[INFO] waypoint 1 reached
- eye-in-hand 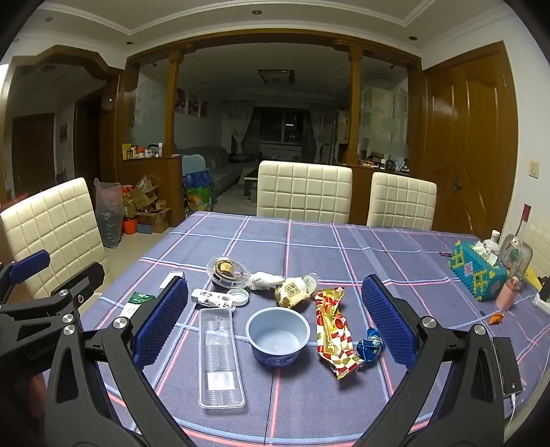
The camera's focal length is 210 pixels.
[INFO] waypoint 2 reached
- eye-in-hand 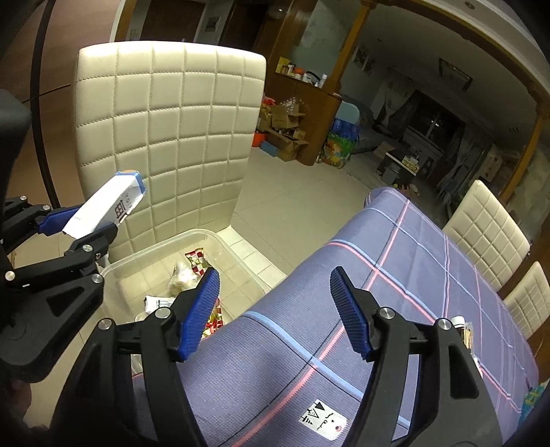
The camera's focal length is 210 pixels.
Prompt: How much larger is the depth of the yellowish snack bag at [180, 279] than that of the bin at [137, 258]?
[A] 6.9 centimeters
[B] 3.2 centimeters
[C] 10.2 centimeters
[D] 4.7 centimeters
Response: [A]

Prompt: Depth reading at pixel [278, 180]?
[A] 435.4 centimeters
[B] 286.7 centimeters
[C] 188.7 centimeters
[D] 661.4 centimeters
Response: [C]

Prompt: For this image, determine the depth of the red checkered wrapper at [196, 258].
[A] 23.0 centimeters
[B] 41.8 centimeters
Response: [B]

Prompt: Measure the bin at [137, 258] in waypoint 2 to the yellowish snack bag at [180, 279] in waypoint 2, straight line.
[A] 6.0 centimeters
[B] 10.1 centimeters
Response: [B]

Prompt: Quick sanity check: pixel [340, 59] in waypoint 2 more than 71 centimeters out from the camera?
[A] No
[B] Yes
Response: [B]

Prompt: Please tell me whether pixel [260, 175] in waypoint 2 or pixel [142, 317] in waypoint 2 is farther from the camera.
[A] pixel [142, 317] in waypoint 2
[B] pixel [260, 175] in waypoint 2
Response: [B]

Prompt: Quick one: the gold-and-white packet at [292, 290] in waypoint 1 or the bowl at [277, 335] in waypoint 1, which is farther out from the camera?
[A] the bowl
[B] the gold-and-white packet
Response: [B]

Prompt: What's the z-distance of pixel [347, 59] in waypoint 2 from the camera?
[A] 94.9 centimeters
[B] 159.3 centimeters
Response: [B]

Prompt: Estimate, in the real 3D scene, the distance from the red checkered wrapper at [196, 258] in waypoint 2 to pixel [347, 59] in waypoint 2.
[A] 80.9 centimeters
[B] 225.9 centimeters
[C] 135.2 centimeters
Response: [B]

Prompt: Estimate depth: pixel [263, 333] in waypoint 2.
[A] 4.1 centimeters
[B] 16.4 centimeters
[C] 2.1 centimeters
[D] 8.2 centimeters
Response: [B]

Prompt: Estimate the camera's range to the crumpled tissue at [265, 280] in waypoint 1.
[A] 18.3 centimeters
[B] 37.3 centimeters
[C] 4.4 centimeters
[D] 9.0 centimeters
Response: [B]

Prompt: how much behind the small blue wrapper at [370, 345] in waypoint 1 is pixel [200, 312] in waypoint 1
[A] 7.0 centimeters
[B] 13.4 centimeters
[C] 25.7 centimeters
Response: [A]

